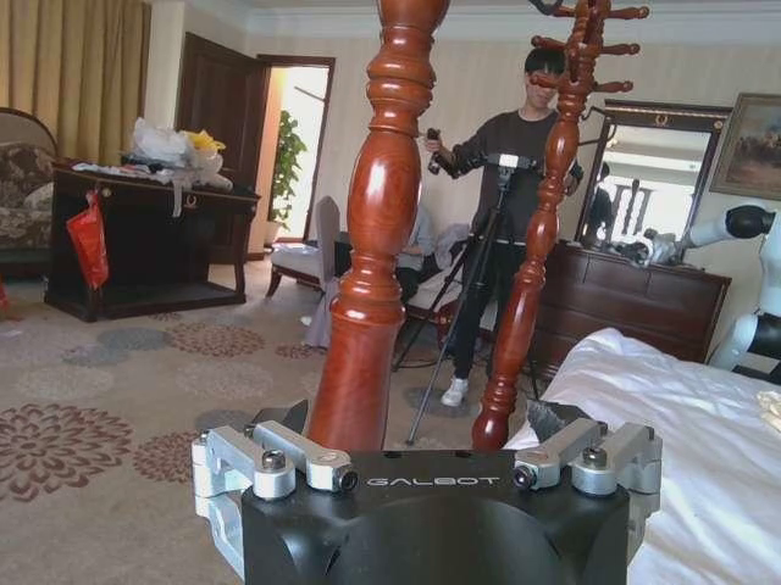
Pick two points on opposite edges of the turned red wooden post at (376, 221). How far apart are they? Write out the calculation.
True span ~ 7.0 cm
Edges: (348, 217), (411, 227)
Apparent span = sqrt((411 - 348)**2 + (227 - 217)**2) = 64 px
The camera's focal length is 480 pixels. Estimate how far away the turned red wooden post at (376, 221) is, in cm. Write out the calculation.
Distance from the camera = focal length * true span / apparent span = 480 * 7.0 / 64 = 52.5 cm
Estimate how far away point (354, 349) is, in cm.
54.9
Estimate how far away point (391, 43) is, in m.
0.490
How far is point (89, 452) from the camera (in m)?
1.529
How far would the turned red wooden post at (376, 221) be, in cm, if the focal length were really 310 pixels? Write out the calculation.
Distance from the camera = focal length * true span / apparent span = 310 * 7.0 / 64 = 33.9 cm
